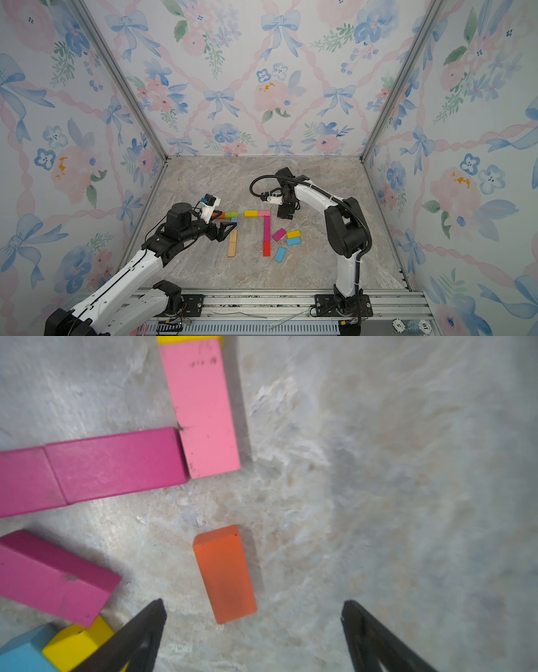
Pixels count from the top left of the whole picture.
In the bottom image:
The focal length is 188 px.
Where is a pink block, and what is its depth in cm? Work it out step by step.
Location: (201, 409)
Edge pixels: (174, 408), (229, 399)
Span in the image = √((229 - 174)² + (408 - 399)²) = 56 px
True span ≈ 2.7 cm
Depth = focal length · true span / span in the image = 188 · 2.7 / 56 = 9.1 cm
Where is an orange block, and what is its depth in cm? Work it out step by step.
Location: (224, 574)
Edge pixels: (213, 530), (238, 618)
Span in the image = √((238 - 213)² + (618 - 530)²) = 91 px
True span ≈ 6.2 cm
Depth = focal length · true span / span in the image = 188 · 6.2 / 91 = 12.8 cm
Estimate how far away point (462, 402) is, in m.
0.137
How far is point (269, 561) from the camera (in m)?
0.143
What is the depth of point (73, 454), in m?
0.090
